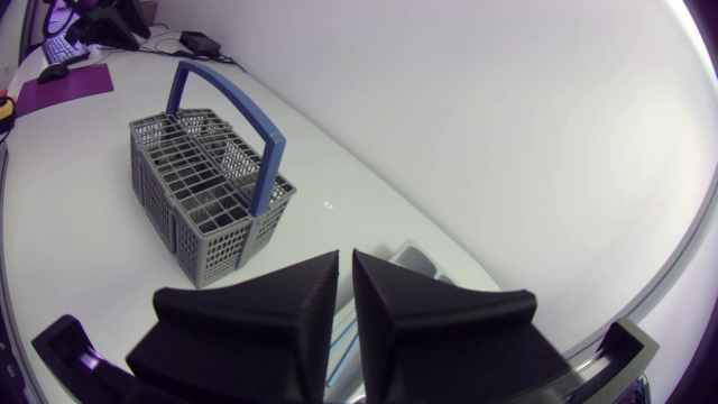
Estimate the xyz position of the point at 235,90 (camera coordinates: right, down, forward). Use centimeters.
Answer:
(-11.4, -9.9, 22.4)

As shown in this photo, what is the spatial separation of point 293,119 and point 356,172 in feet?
0.86

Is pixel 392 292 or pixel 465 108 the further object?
pixel 465 108

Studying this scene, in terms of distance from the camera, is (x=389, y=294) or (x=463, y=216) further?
(x=463, y=216)

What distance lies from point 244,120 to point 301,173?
0.23 metres

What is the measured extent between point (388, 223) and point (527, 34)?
2.008 feet

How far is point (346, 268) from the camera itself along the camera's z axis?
41.9cm

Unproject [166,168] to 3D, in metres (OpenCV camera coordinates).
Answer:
(-0.210, -0.023, 0.240)

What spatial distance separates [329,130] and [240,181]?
0.56 metres

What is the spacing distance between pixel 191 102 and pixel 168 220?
0.47m

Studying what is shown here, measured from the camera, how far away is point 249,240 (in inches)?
10.90

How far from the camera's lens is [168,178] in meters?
0.23

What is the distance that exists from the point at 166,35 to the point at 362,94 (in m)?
1.10

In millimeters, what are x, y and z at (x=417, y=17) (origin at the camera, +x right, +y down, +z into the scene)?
(188, -467, 562)

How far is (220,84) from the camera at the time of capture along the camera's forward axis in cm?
22.5

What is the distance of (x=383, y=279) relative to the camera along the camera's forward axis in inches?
2.53

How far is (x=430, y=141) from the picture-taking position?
660 mm

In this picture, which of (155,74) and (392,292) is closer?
(392,292)

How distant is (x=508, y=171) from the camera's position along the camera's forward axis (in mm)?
574

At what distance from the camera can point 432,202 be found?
703 mm

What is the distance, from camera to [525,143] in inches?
20.96

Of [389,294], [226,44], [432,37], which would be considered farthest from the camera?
[226,44]

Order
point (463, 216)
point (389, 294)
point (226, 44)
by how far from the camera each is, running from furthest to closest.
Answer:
point (226, 44), point (463, 216), point (389, 294)
